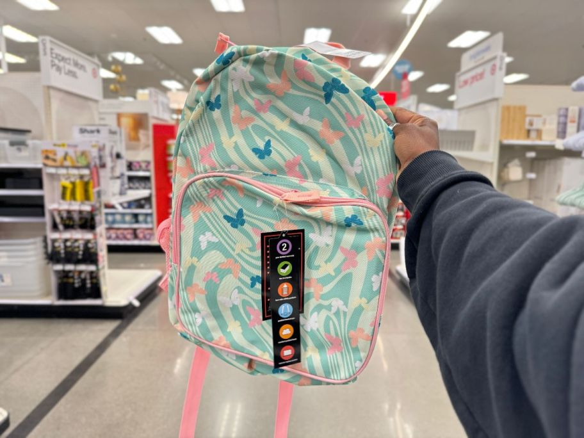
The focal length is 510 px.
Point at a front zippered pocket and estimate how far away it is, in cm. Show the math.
Location: (237, 280)
Opposite edges: (174, 219), (380, 313)
Size in the image = √((380 − 174)² + (313 − 219)²) = 226 px
Actual size ≈ 27.4 cm
Depth = focal length × actual size / size in the image = 510 × 27.4 / 226 = 61.8 cm
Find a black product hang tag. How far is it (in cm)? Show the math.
Location: (284, 291)
Opposite edges: (283, 231), (285, 365)
Size in the image = √((285 − 283)² + (365 − 231)²) = 134 px
Actual size ≈ 15.9 cm
Depth = focal length × actual size / size in the image = 510 × 15.9 / 134 = 60.5 cm
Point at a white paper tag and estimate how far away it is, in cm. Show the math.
Location: (335, 50)
Opposite edges: (300, 44), (369, 54)
Size in the image = √((369 − 300)² + (54 − 44)²) = 70 px
Actual size ≈ 8.6 cm
Depth = focal length × actual size / size in the image = 510 × 8.6 / 70 = 62.7 cm
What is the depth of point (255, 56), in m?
0.57
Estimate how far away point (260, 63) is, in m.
0.58
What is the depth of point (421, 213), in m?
0.52
